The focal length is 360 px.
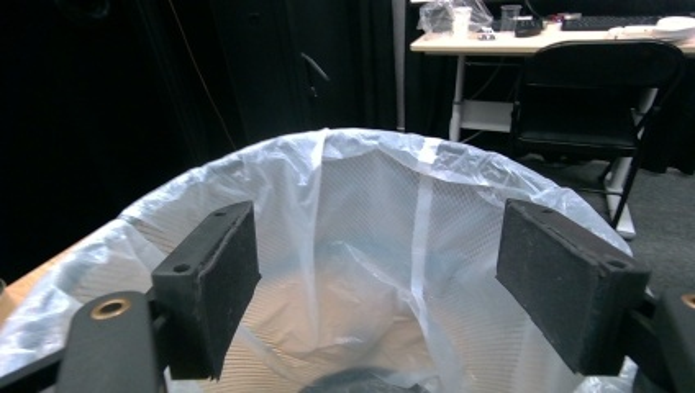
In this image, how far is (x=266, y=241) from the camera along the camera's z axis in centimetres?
26.1

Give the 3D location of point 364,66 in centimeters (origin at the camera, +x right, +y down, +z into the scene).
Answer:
(10.1, -73.7, 201.8)

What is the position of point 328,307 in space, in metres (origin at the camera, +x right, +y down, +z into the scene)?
(-0.015, 0.093, 0.299)

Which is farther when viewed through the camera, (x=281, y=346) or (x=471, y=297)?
(x=281, y=346)

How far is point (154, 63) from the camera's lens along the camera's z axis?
132.2cm

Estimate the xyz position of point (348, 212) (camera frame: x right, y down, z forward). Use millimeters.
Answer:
(1, 12, 266)

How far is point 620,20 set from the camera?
1245mm

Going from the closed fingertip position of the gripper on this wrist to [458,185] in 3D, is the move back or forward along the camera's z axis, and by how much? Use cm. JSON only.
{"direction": "forward", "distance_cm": 10.9}

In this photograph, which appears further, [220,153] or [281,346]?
[220,153]

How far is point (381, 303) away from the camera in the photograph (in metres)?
0.292

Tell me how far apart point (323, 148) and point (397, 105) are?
2003 mm

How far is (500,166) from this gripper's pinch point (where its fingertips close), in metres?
0.120

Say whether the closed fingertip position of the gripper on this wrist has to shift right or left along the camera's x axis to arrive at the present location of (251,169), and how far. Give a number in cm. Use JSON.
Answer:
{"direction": "left", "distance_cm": 7.2}

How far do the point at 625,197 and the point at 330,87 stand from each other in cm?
132.9

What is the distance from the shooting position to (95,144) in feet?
4.365

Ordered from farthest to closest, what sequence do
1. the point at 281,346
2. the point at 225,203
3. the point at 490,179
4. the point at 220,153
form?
the point at 220,153 → the point at 281,346 → the point at 225,203 → the point at 490,179

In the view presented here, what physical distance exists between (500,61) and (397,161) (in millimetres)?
1642

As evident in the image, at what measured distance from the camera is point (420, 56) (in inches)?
71.09

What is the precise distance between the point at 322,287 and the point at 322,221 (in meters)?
0.060

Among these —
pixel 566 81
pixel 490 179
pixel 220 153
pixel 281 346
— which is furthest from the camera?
pixel 220 153

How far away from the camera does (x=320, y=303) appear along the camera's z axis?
29.6 centimetres

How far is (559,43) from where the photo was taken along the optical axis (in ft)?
3.513

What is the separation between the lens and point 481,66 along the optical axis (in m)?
1.665

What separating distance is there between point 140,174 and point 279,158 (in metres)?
1.534

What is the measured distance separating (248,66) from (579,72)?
122.1 cm

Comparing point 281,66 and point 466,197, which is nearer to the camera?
point 466,197

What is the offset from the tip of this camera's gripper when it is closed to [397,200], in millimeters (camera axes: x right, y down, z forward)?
(27, -3, 142)
